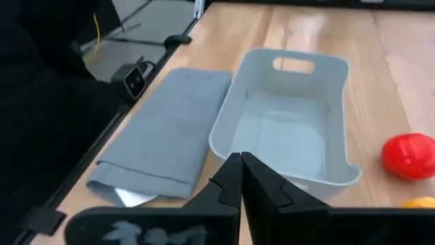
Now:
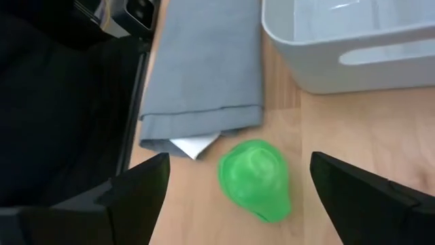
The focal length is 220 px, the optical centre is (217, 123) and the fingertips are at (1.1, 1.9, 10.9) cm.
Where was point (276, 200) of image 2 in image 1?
out of view
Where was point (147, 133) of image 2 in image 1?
[99, 176]
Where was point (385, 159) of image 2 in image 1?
out of view
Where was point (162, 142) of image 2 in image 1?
[105, 187]
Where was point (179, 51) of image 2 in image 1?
[150, 124]
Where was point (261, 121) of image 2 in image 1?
[189, 197]
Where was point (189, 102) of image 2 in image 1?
[143, 164]
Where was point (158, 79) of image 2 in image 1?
[125, 138]
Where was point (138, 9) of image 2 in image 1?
[132, 82]
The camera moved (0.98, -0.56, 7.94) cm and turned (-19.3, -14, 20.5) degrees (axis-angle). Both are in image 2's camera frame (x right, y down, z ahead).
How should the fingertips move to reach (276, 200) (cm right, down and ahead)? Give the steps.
Match in image 1: out of view, so can't triangulate
Depth ≈ 14.6 cm
Right of the camera = (x - centre x) · depth / focal length = (276 - 217) · 14.6 / 220 = 3.9 cm
Down from the camera = (y - centre y) · depth / focal length = (200 - 123) · 14.6 / 220 = 5.1 cm
Offset = (right, down, depth) - fingertips = (3.9, 5.1, 14.6) - (1.1, 1.9, 10.9) = (2.8, 3.2, 3.7) cm
If I closed now, would that point be between the fingertips? no
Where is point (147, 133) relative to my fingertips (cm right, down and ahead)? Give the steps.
Match in image 1: (99, 176)
Lens distortion: small
Corrected for the turn = (99, 176) rotated by (19.3, 14, -20.5) degrees = (174, 125)
Shift in x = 174 - 147 = 27 px
Pixels from centre = 174 - 217 = -43 px
Depth = (focal length · move right - pixels from centre · move ahead) / shift = (220 · 0.98 - (-43) · 7.94) / 27 = (215.6 - (-341.42)) / 27 = 557.02 / 27 = 20.6 cm
Right of the camera = (x - centre x) · depth / focal length = (147 - 217) · 20.6 / 220 = -6.6 cm
Down from the camera = (y - centre y) · depth / focal length = (133 - 123) · 20.6 / 220 = 0.9 cm
Offset = (right, down, depth) - fingertips = (-6.6, 0.9, 20.6) - (1.1, 1.9, 10.9) = (-7.7, -1.0, 9.7) cm
If I closed now, would that point be between the fingertips? no
